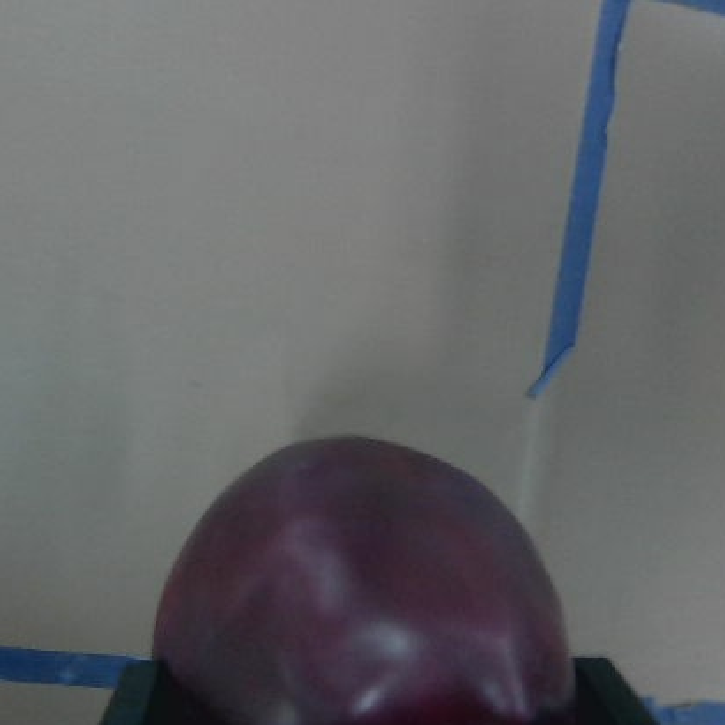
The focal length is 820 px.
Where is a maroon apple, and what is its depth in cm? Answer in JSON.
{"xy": [359, 637], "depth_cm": 11.6}
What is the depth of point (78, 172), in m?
0.24
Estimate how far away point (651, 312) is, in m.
0.27
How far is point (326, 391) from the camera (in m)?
0.25
